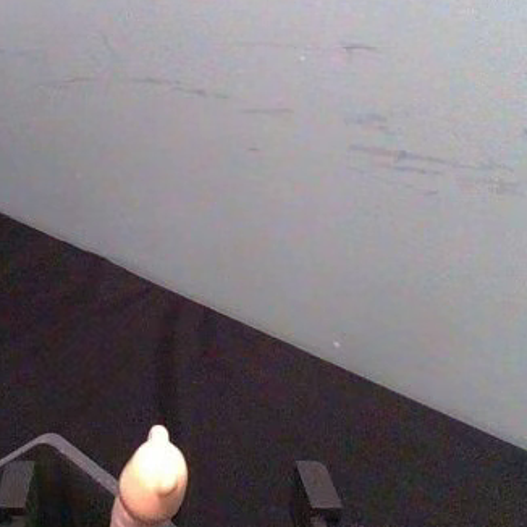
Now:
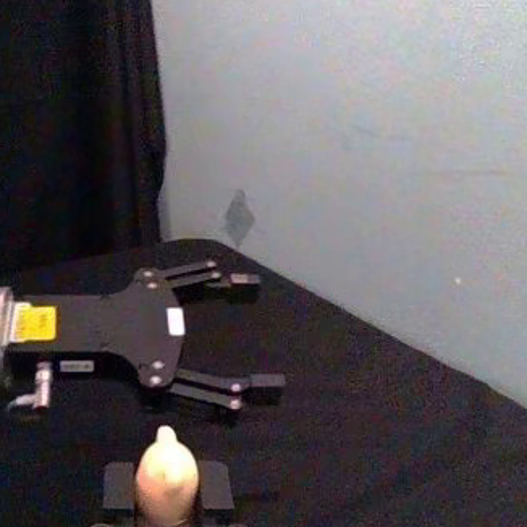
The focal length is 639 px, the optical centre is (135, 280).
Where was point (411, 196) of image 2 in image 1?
[37, 106]
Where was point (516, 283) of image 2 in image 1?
[112, 171]
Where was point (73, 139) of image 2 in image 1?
out of view
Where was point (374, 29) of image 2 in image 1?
out of view
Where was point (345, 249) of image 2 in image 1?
[0, 161]
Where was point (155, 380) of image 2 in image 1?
out of view
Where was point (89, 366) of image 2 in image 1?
out of view
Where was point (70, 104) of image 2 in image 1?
out of view
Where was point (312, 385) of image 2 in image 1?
out of view
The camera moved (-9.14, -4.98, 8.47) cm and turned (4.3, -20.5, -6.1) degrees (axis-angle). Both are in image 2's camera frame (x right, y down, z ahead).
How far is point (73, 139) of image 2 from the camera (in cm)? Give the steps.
Match in image 1: out of view, so can't triangulate
Estimated depth ≈ 96.6 cm
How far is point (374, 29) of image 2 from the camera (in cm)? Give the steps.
Match in image 1: out of view, so can't triangulate
Estimated depth ≈ 54.5 cm
